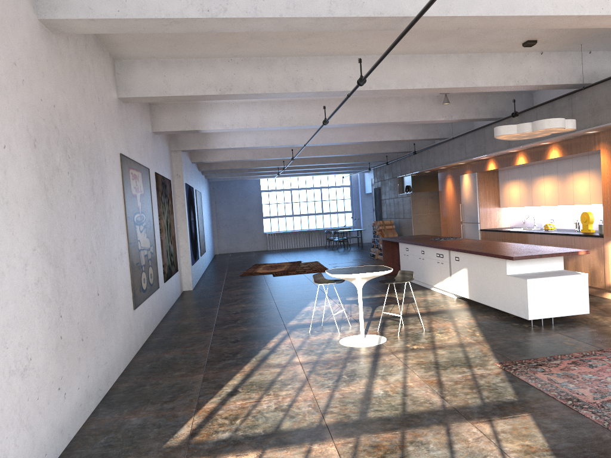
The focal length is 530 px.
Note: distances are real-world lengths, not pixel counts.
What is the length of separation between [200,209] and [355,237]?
30.3 feet

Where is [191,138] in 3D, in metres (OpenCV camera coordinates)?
(-3.35, -2.51, 12.94)

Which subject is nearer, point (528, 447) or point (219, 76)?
point (528, 447)

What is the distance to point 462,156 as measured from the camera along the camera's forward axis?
41.1 ft

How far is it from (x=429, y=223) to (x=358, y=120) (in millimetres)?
6732

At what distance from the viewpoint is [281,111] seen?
10.4 metres

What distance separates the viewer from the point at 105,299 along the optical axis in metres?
5.77

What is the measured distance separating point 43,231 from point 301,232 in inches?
890

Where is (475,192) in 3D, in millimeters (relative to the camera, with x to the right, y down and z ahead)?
(3631, -1171, 12982)

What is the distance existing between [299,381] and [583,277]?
13.9ft

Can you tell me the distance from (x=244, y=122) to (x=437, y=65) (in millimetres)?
4072

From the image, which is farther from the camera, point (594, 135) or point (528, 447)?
point (594, 135)

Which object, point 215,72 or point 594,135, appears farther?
point 594,135

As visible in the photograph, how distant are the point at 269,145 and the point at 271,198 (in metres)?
13.3

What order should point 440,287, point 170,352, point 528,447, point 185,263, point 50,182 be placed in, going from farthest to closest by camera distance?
point 185,263, point 440,287, point 170,352, point 50,182, point 528,447

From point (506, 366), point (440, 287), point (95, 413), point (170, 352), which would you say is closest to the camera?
point (95, 413)

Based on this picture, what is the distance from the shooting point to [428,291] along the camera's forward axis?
1053 centimetres

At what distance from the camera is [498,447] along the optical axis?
373cm

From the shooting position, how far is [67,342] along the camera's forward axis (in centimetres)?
445

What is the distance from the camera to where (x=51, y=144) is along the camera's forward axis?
442 centimetres

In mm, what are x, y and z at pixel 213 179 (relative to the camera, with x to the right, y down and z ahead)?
(-5246, -2793, 24283)

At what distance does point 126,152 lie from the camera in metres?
7.46

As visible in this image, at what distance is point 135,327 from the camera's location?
284 inches
